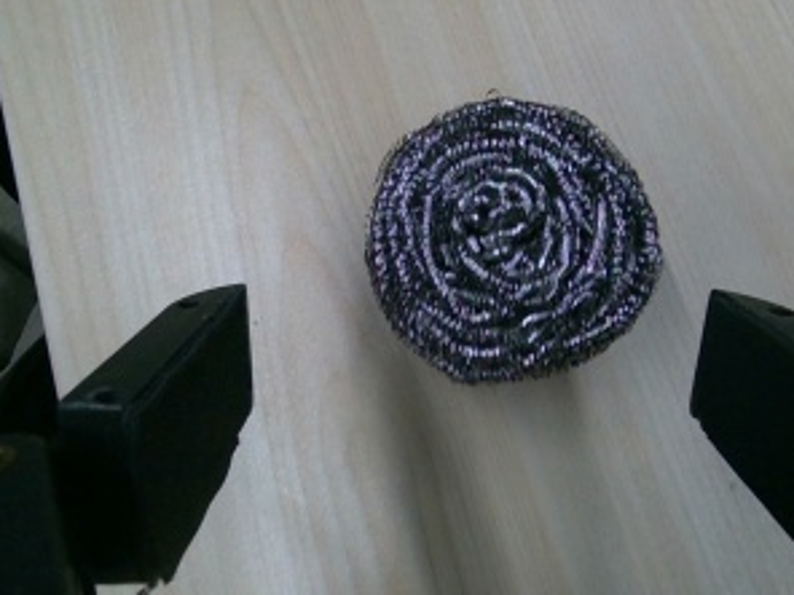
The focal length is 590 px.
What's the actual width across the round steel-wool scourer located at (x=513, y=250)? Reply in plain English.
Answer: Just about 55mm.
